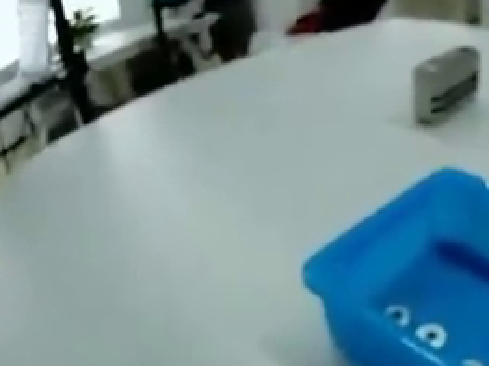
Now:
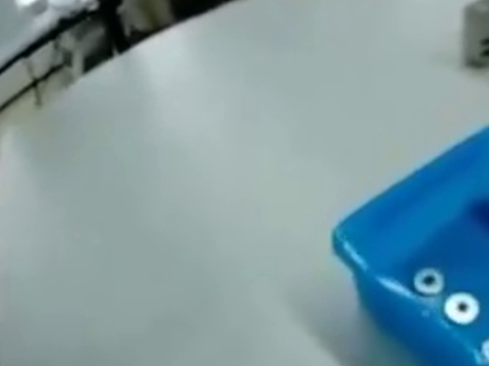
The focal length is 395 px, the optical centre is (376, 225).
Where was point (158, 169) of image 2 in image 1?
[129, 229]
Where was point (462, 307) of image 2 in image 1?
[430, 335]
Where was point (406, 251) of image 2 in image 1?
[372, 287]
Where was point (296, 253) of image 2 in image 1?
[267, 300]
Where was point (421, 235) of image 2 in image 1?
[385, 273]
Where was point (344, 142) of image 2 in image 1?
[307, 198]
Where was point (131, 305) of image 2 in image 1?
[106, 354]
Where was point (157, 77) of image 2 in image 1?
[124, 144]
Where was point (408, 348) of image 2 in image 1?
out of view
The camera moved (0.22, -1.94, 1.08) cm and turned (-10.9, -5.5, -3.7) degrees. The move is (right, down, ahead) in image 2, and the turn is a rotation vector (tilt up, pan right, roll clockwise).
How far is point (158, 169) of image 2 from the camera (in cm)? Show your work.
In image 1: (129, 229)
Lens distortion: too large to triangulate
Estimated depth ≈ 29.6 cm
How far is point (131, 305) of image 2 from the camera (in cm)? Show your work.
In image 1: (106, 354)
Lens distortion: too large to triangulate
Estimated depth ≈ 20.9 cm
